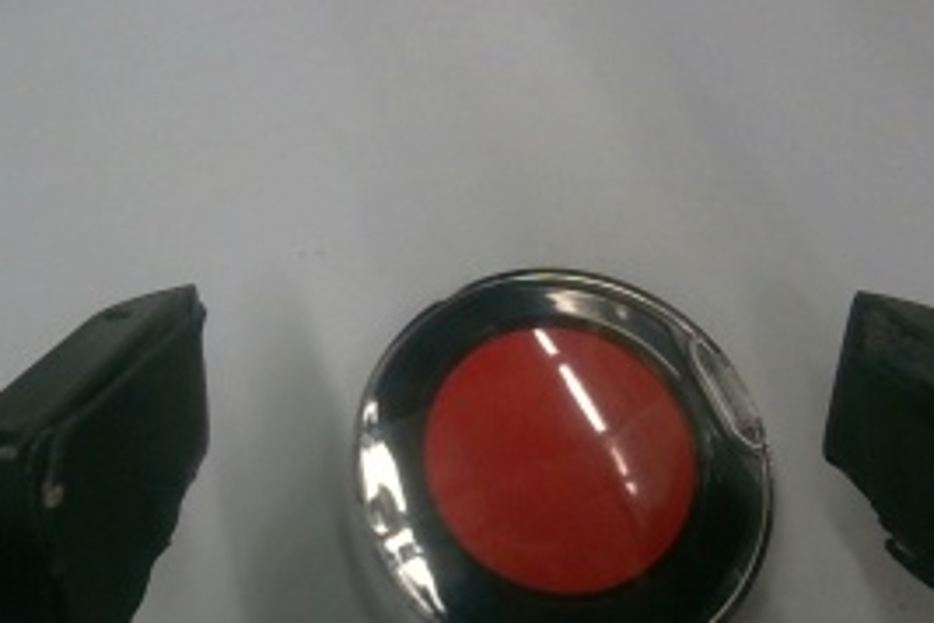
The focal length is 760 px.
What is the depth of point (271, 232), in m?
0.139
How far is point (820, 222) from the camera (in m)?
0.143
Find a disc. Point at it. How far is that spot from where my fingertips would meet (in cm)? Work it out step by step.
Where the fingertips would meet: at (499, 330), depth: about 11.2 cm
Disc: at (557, 474), depth: about 11.0 cm
Forward = object depth - fingertip depth = 11.0 - 11.2 = -0.2 cm
Right of the fingertips: about 0.8 cm
Down from the fingertips: about 2.1 cm
Total distance = sqrt(forward^2 + right^2 + down^2) = sqrt((-0.2)^2 + 0.8^2 + 2.1^2) = 2.3 cm
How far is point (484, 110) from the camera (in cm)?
15.4
